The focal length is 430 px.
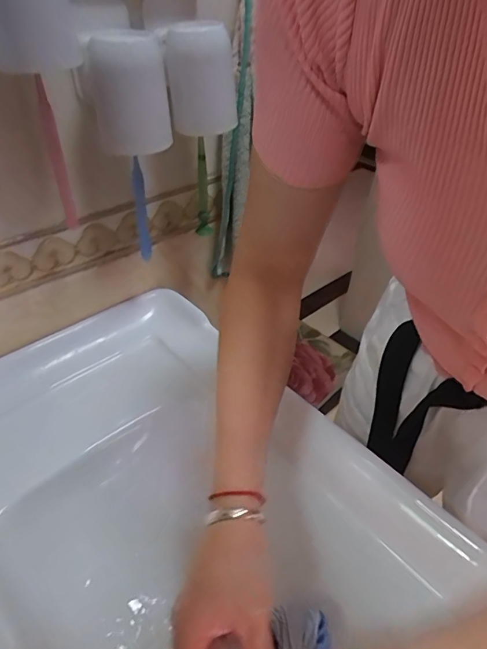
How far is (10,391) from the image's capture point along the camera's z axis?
1.666ft

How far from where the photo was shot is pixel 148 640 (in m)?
0.43

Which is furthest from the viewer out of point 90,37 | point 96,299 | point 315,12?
point 96,299

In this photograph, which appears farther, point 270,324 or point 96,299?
point 96,299

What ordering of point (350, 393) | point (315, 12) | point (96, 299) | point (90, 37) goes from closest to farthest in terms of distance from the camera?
1. point (315, 12)
2. point (90, 37)
3. point (96, 299)
4. point (350, 393)

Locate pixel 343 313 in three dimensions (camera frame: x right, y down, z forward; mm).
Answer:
(387, -41, 1667)

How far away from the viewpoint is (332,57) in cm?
24.6

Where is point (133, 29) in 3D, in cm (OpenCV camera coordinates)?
(-11.4, -30.5, 44.8)

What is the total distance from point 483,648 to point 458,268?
0.23 m

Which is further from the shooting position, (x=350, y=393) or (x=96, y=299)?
(x=350, y=393)

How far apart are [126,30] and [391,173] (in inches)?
13.59

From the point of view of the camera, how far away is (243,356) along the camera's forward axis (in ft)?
1.25

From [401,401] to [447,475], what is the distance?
0.10 meters

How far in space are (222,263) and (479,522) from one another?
492 mm

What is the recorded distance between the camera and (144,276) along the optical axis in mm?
624

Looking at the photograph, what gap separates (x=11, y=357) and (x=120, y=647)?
337 millimetres

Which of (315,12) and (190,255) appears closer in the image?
(315,12)

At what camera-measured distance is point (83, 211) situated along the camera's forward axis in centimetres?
52.1

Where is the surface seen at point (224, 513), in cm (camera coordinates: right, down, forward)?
(-1.4, 14.2, 32.5)

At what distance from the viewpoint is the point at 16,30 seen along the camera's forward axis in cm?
37.3

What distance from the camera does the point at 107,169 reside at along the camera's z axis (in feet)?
1.76

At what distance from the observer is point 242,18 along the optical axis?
517 mm

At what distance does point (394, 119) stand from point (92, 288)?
0.44m
